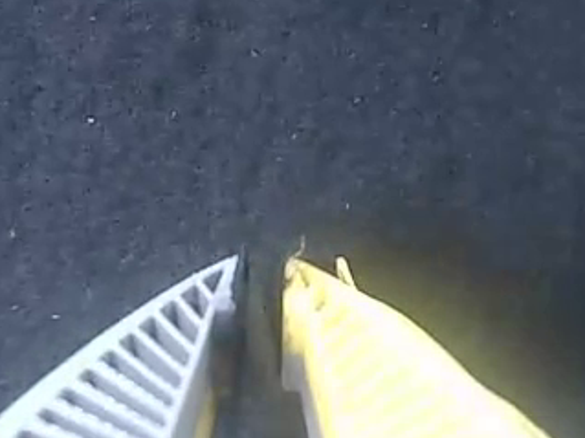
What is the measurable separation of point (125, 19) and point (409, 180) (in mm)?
64

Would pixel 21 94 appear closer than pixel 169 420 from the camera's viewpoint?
No

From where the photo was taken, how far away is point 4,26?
164 millimetres

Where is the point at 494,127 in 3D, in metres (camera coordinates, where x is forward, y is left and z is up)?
(0.150, -0.037, 0.017)

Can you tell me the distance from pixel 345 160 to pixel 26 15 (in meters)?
0.069

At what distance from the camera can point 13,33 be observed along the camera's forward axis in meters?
0.164

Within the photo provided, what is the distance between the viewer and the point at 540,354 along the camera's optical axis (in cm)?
14.5

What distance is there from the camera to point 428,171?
15.1 centimetres

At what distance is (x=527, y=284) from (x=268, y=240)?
4.7cm

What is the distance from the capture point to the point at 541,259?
147mm

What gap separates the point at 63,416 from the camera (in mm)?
98

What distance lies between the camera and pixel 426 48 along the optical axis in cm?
15.3

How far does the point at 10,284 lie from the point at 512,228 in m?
0.093

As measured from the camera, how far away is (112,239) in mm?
157

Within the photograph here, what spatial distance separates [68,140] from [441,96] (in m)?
0.071

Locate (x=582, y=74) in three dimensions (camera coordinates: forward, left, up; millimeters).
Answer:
(149, -54, 27)

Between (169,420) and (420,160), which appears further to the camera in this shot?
(420,160)

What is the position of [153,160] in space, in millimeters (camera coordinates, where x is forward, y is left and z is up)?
(158, 26, 11)

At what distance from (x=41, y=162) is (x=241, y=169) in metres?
0.038

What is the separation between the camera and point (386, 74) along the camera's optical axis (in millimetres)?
154
